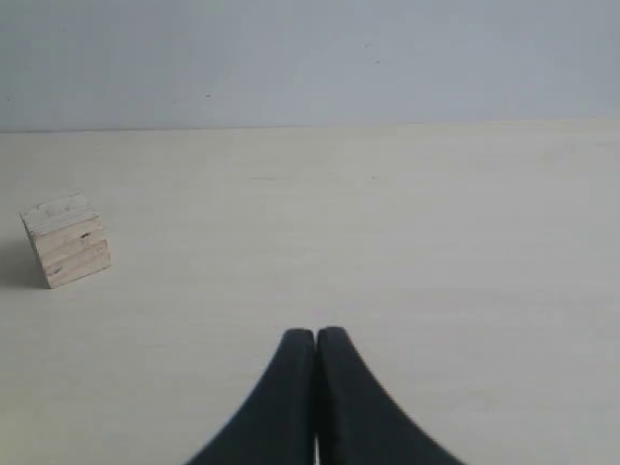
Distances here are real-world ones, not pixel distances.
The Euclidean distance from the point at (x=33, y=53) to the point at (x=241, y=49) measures 24.6cm.
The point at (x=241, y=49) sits 63.1cm from the camera.
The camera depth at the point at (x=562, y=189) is 55.4cm.
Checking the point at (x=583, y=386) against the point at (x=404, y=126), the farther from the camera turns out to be the point at (x=404, y=126).
